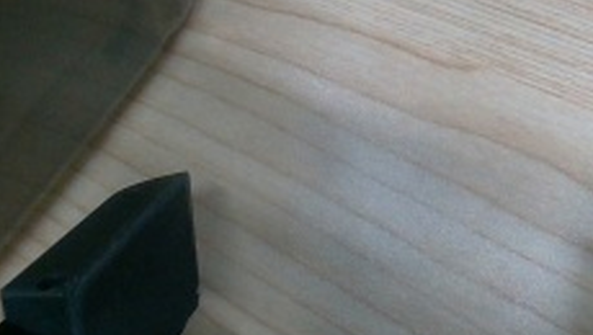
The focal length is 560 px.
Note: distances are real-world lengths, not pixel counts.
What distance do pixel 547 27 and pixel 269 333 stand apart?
0.303ft

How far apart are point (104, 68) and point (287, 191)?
4.3cm

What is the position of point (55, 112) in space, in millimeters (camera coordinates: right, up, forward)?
(-38, 9, 95)

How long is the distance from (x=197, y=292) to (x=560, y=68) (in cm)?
9.0

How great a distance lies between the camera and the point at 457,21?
0.128m

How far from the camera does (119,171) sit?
0.118 metres

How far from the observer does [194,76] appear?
0.420 feet

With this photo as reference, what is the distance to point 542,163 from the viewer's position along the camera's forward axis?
0.108 metres

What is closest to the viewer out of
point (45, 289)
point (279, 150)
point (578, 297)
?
point (45, 289)

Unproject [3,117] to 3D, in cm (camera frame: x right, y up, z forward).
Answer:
(-4.2, 0.7, 8.7)

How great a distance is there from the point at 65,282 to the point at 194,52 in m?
0.078

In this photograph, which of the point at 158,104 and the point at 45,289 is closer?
the point at 45,289

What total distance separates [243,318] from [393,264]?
28 mm

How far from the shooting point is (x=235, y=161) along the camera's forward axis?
0.116 m

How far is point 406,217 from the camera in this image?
0.347ft

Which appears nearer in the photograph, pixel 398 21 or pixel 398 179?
pixel 398 179

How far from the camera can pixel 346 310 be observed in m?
0.098

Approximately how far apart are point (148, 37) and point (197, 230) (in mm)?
42

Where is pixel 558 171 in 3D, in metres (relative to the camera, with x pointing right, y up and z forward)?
(0.052, -0.001, 0.107)

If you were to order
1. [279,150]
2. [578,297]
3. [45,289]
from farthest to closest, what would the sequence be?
[279,150] → [578,297] → [45,289]

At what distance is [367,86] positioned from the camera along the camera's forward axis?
0.122 meters

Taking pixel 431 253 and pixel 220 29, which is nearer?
pixel 431 253

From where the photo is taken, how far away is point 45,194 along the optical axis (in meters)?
0.114
